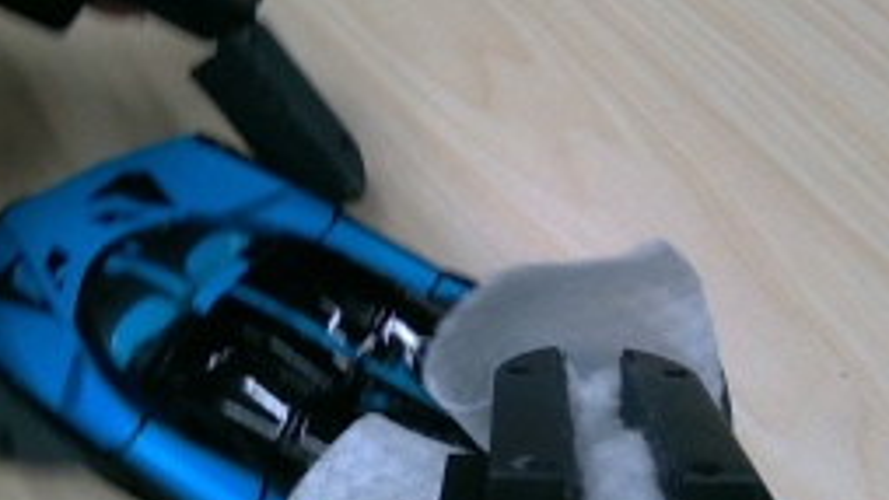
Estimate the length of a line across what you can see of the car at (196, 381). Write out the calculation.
Actual size ≈ 6.2 cm
Edges: (139, 485), (300, 194)
Size in the image = √((300 − 139)² + (485 − 194)²) = 333 px
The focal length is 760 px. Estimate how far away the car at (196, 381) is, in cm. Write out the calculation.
Depth = focal length × actual size ÷ size in the image = 760 × 6.2 ÷ 333 = 14.2 cm
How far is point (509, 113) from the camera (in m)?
0.202
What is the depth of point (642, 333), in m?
0.117
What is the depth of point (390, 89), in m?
0.203
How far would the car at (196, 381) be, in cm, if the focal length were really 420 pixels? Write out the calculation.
Depth = focal length × actual size ÷ size in the image = 420 × 6.2 ÷ 333 = 7.8 cm
